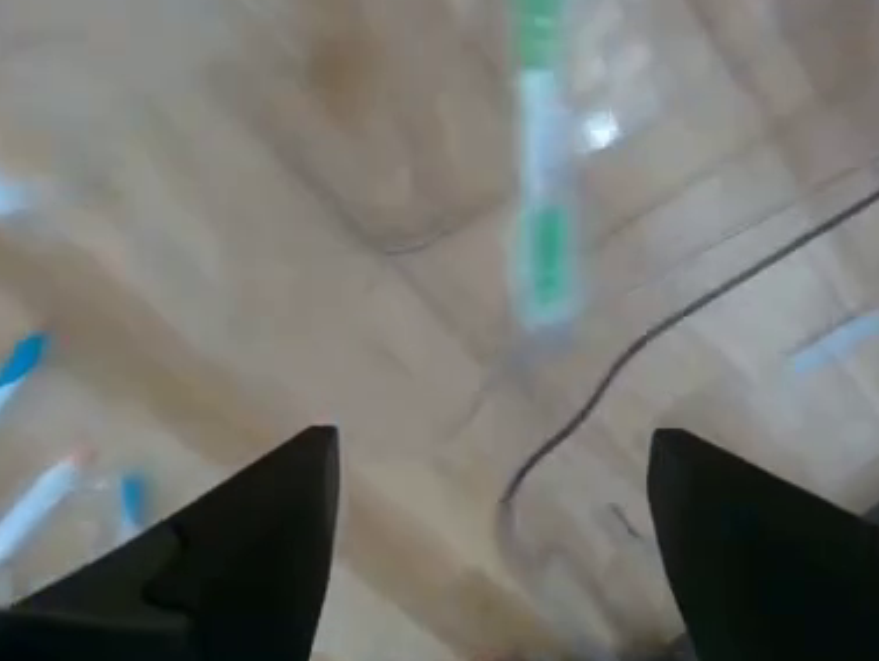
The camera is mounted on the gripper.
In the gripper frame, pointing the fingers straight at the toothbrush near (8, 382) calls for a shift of 17 cm left and 6 cm down.
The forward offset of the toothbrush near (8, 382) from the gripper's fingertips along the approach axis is 16 cm.
